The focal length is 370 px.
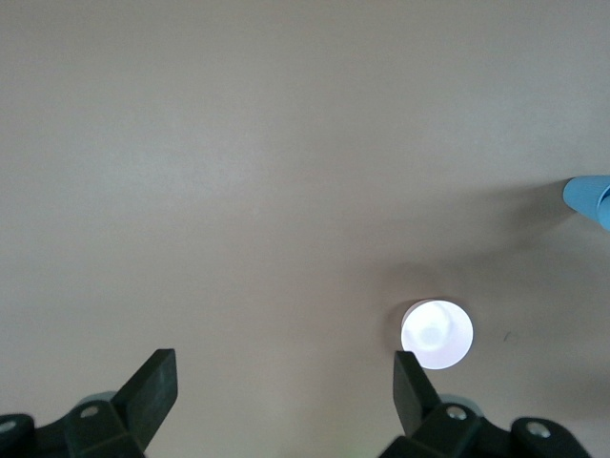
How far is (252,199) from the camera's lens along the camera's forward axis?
623mm

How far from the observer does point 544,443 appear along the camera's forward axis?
9.2 cm

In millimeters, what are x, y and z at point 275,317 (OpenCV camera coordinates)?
(-56, 147, 648)

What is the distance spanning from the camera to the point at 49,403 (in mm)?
672

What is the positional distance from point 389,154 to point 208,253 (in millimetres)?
349

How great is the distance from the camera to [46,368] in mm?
663

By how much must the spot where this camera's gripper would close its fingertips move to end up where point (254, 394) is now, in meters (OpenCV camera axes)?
(-0.086, 0.230, 0.503)

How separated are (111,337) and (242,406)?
0.266m

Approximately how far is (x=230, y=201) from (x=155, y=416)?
509 millimetres

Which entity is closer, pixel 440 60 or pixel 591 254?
pixel 440 60

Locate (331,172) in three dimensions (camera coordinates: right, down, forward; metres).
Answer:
(0.039, -0.101, 0.616)

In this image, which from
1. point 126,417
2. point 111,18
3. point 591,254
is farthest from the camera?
point 591,254

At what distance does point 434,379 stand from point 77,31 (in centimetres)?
84.1

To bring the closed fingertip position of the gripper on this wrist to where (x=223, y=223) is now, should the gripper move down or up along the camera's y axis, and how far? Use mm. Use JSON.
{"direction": "up", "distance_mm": 78}

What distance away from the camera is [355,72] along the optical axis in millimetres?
595

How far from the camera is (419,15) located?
0.582 m

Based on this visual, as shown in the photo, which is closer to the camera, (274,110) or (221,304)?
(274,110)

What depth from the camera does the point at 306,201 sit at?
0.622 m

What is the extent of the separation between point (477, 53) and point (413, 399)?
62.7cm

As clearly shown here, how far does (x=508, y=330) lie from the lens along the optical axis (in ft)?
2.131

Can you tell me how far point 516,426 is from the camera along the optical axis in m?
0.100

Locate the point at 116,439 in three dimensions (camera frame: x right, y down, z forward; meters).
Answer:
(-0.049, 0.053, 0.095)

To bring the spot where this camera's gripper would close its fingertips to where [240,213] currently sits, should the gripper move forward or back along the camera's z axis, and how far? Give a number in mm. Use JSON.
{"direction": "forward", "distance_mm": 461}

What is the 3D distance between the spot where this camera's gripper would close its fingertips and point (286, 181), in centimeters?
47.8

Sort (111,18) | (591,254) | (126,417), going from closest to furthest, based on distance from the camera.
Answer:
(126,417), (111,18), (591,254)

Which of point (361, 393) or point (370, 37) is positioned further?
point (361, 393)

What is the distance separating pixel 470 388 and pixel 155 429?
670mm
